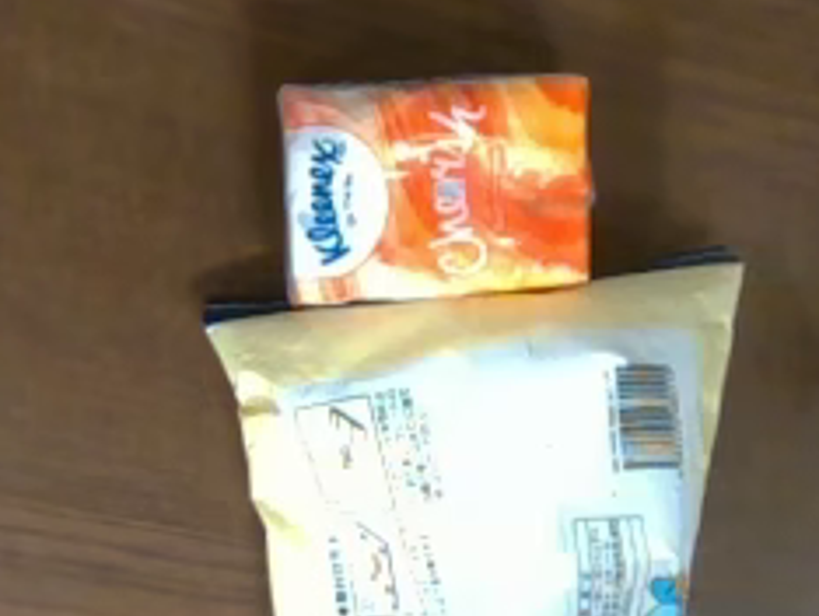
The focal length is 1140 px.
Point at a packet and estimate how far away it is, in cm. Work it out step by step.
Pixel: (439, 173)
Endpoints: (289, 196), (589, 181)
Size in the image = √((589 − 289)² + (196 − 181)²) = 300 px
Physical size ≈ 7.2 cm
Depth = focal length × physical size / size in the image = 1140 × 7.2 / 300 = 27.4 cm
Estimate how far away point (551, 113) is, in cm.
26.8
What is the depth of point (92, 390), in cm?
30.9
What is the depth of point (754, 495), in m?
0.315
